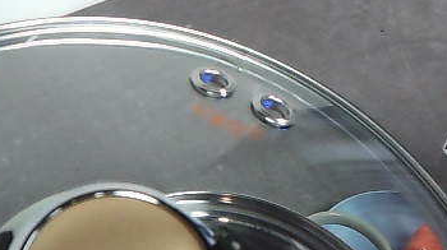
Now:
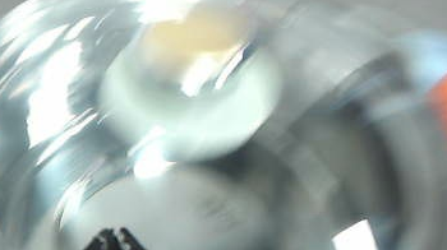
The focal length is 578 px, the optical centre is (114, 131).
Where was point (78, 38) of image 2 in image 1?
hidden
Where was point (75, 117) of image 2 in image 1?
out of view
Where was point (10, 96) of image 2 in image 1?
out of view
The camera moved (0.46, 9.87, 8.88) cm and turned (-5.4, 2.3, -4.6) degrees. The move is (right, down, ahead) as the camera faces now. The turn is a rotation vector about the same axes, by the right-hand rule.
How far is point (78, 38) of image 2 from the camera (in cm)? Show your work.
In image 1: hidden, so can't triangulate
Estimated depth ≈ 33.7 cm
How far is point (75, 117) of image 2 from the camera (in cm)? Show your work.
In image 1: out of view, so can't triangulate
Estimated depth ≈ 35.9 cm
